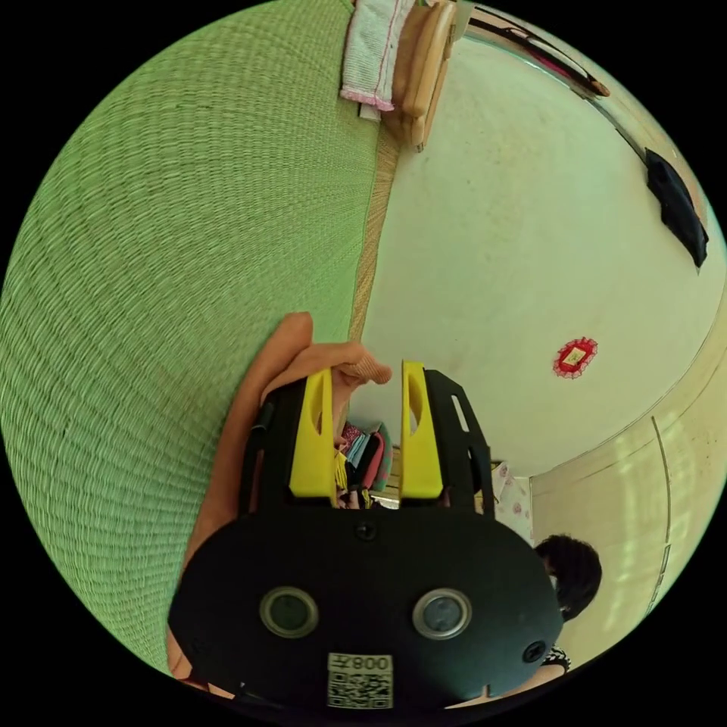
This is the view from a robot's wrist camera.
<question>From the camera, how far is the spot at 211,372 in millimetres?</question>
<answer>118</answer>
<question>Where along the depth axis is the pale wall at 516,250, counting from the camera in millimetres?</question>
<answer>640</answer>
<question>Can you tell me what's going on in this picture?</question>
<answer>A fisheye view shows a black gripper with a person's bare limb beside it, in a room with a green woven floor covering, a pale wall and some folded fabrics, while a dark-haired person is partly visible at the lower right.</answer>
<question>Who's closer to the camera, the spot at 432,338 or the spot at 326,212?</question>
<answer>spot at 326,212</answer>
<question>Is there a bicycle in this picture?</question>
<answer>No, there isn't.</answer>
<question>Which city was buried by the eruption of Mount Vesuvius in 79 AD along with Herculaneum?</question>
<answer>Pompeii was buried along with Herculaneum.</answer>
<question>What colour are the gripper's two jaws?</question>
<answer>Bright yellow.</answer>
